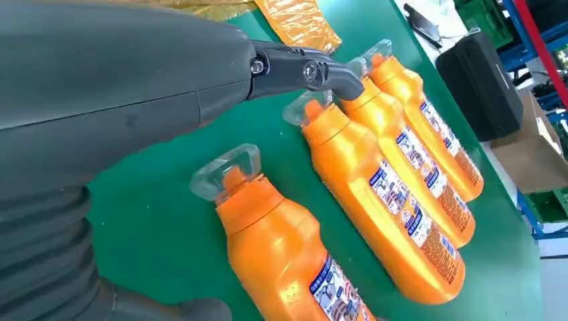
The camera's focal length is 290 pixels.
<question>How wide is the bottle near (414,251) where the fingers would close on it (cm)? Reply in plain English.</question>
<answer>The physical width of the bottle near (414,251) comes out to 7.2cm.</answer>
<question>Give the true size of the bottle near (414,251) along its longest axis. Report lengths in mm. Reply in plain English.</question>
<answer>Measured end to end, the bottle near (414,251) is approximately 280mm.</answer>
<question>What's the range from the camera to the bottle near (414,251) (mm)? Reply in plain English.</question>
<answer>The camera is separated from the bottle near (414,251) by 306mm.</answer>
